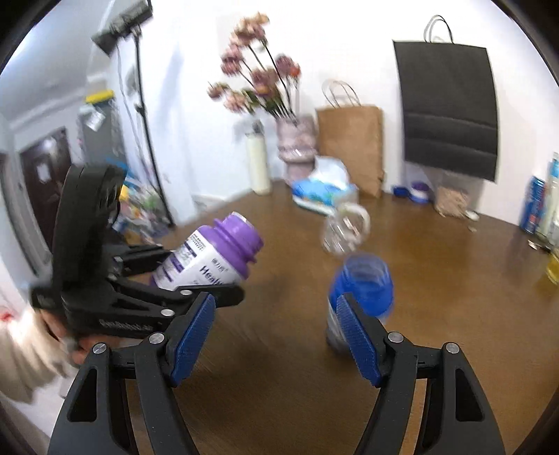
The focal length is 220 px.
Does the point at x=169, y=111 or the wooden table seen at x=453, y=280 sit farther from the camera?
the point at x=169, y=111
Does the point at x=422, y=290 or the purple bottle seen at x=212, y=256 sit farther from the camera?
the point at x=422, y=290
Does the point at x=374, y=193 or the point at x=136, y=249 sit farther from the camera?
the point at x=374, y=193
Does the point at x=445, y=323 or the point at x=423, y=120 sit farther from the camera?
the point at x=423, y=120
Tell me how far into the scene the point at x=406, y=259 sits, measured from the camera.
314mm
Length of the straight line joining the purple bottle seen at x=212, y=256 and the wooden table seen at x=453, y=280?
344mm
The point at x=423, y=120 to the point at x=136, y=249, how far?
573mm
